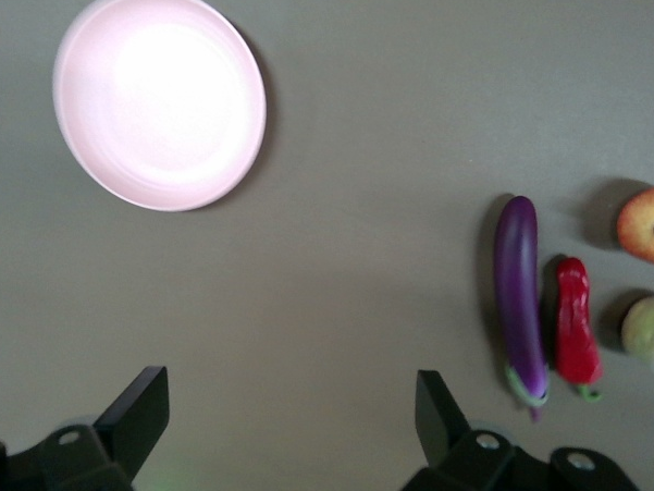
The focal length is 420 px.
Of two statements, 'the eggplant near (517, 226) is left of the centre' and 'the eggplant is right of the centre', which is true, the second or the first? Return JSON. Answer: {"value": "the second"}
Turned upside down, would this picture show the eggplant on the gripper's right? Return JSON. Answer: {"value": "no"}
